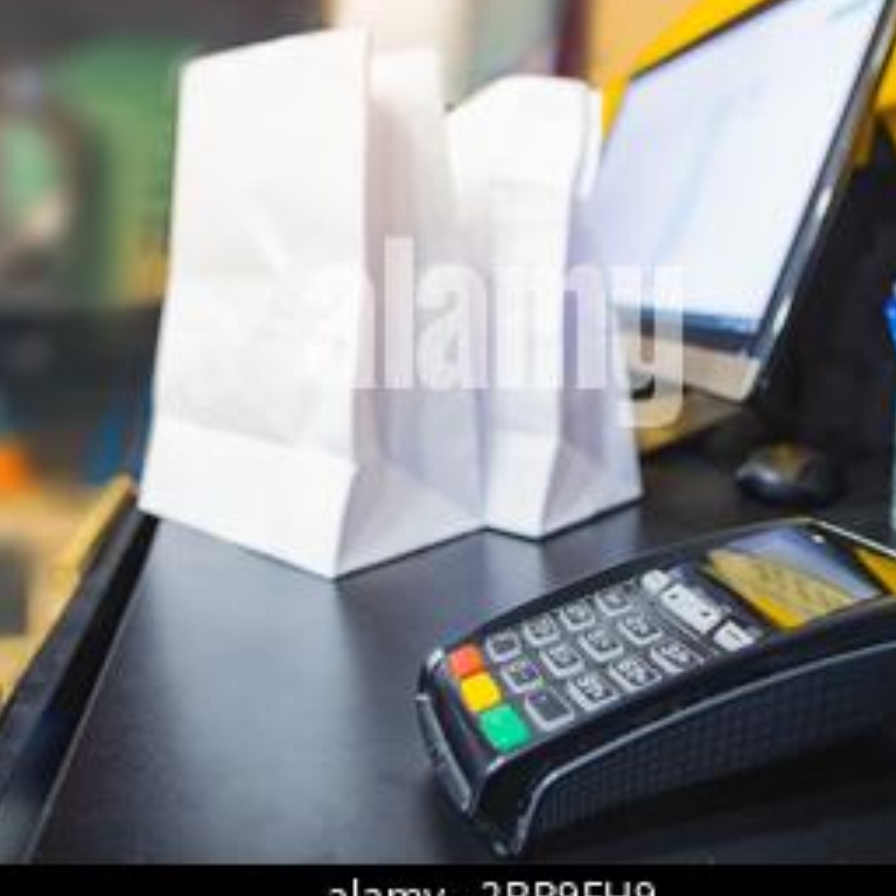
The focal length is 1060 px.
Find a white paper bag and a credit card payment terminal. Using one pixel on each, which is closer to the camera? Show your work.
White paper bag: at (302, 313), depth ≈ 53.6 cm
Credit card payment terminal: at (712, 677), depth ≈ 32.4 cm
Depths: 32.4 < 53.6
Answer: credit card payment terminal
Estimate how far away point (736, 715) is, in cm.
32.4
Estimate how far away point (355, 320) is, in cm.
50.8
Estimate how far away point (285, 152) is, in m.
0.544
